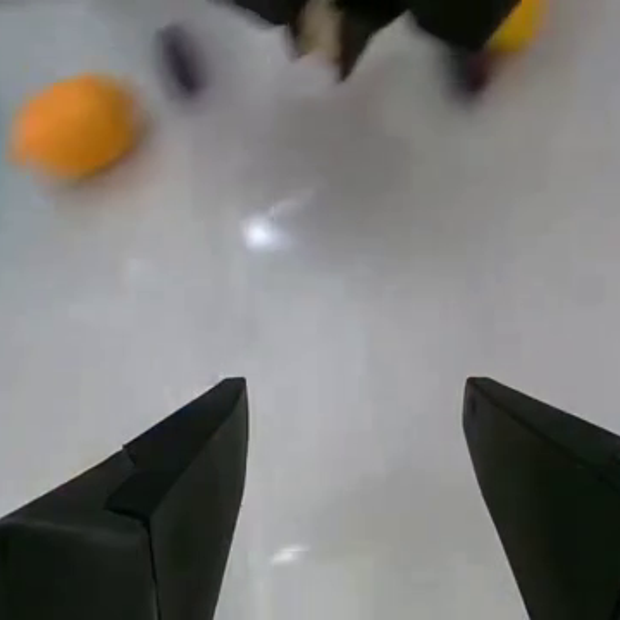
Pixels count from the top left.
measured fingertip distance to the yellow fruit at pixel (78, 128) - 0.29 metres
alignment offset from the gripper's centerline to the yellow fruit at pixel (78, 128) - 0.14 metres to the left; 0.05 metres up
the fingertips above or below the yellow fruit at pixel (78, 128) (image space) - below
